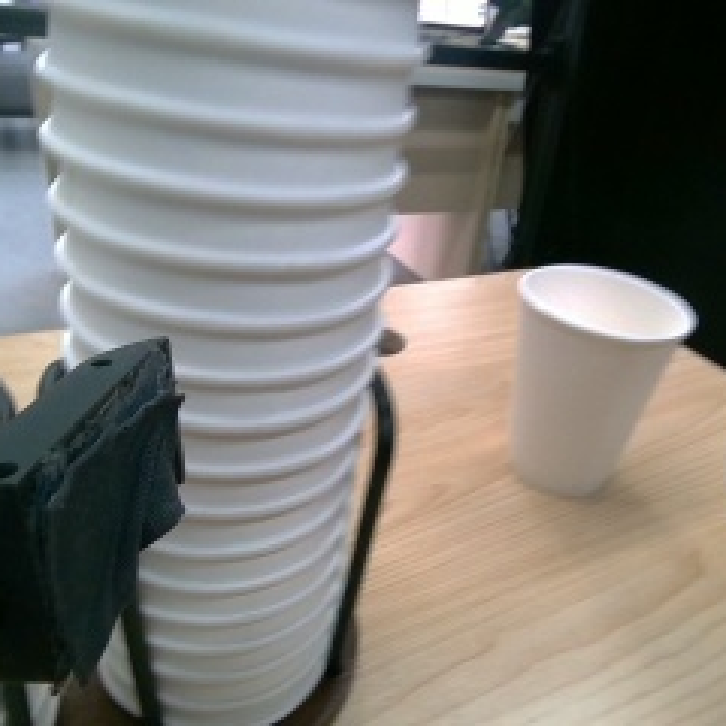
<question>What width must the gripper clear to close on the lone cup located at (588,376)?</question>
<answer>I'd estimate 7.1cm.</answer>
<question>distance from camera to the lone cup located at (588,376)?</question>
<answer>Depth: 32.3cm.</answer>
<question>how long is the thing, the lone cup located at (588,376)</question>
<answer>12.7cm or so.</answer>
